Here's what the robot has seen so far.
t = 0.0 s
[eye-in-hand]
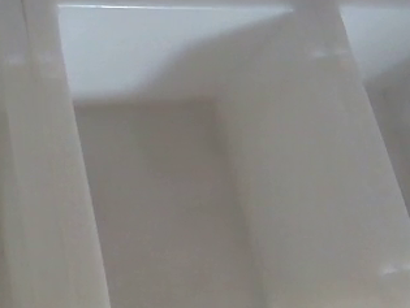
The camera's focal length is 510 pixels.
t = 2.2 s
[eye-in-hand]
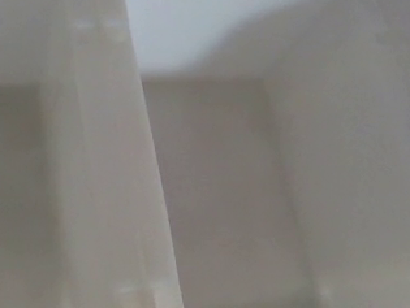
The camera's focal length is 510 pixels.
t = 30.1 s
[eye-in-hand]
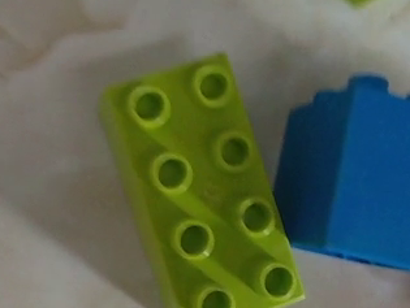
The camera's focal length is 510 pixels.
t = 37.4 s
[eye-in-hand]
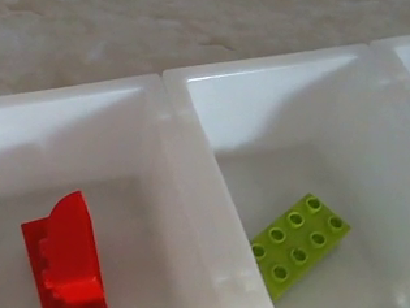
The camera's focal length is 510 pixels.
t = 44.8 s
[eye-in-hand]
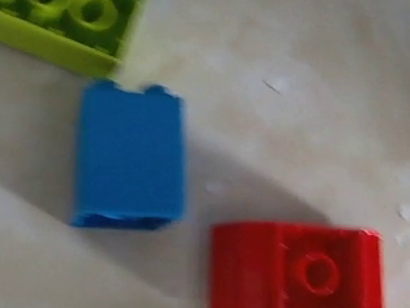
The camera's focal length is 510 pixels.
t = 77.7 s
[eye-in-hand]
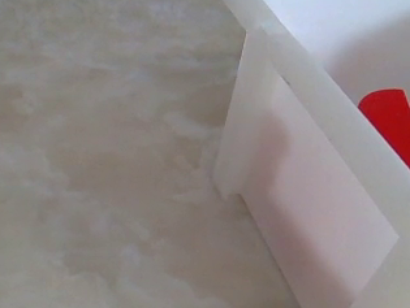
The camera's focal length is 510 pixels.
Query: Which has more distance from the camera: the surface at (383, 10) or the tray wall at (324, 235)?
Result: the surface at (383, 10)
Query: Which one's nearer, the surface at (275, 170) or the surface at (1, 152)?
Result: the surface at (275, 170)
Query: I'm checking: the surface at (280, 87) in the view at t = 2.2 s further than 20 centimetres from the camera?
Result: yep
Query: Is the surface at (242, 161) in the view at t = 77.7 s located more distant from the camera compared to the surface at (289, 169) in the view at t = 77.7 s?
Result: yep
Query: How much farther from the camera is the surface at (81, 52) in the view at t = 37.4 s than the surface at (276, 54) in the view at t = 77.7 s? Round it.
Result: 22 centimetres
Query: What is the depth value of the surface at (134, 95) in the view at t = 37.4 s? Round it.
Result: approx. 27 centimetres
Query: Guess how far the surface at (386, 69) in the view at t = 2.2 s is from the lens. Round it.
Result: approx. 22 centimetres
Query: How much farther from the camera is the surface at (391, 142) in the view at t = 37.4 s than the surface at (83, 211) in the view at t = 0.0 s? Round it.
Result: 13 centimetres
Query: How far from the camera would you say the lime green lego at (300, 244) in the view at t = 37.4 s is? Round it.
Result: approx. 29 centimetres
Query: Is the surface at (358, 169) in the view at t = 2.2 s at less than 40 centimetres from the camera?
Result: yep
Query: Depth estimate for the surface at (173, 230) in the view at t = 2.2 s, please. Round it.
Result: approx. 24 centimetres
